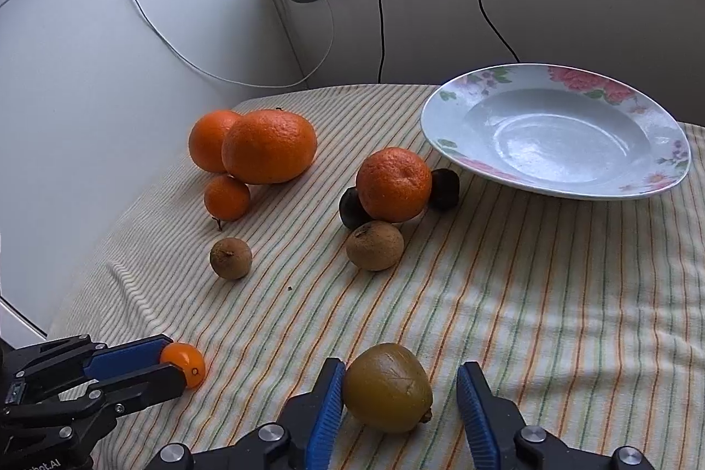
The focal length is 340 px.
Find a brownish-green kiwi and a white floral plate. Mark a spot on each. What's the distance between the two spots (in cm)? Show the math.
Brownish-green kiwi: at (387, 387), depth ≈ 10.5 cm
White floral plate: at (663, 157), depth ≈ 14.4 cm
Difference across the image ≈ 19.5 cm
Depth difference = 14.4 - 10.5 = 3.9 cm
Total distance = √(difference across the image² + depth difference²) = √(19.5² + 3.9²) = 19.9 cm
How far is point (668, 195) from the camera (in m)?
0.156
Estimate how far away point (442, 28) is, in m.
0.369
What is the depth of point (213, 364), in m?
0.155
